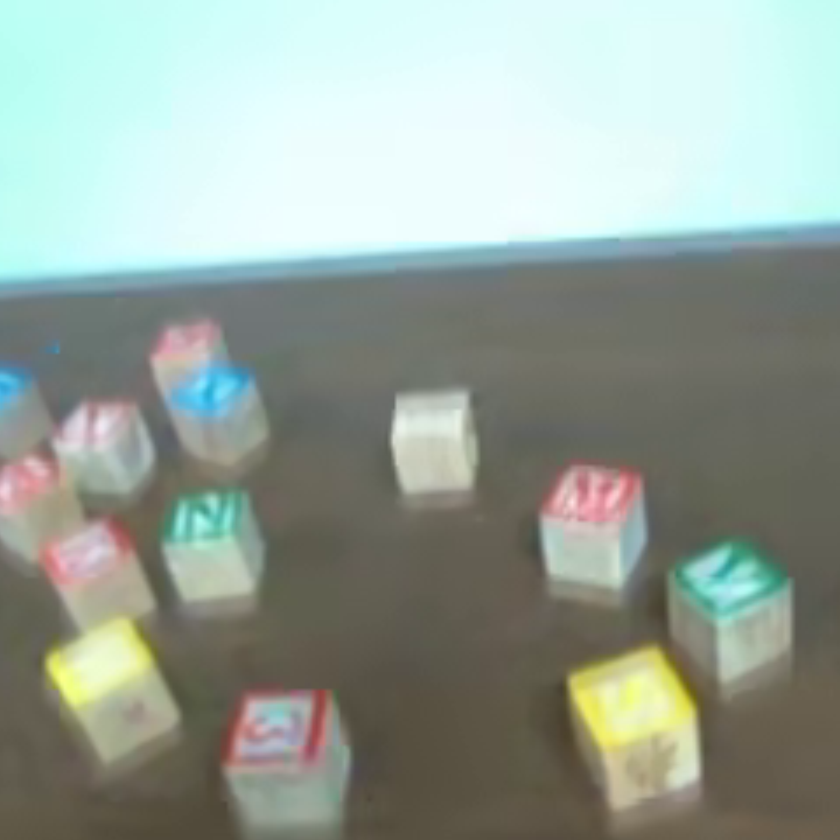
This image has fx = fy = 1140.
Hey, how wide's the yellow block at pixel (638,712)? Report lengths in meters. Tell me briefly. Just about 0.035 m.
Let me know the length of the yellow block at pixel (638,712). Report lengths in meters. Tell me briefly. around 0.051 m
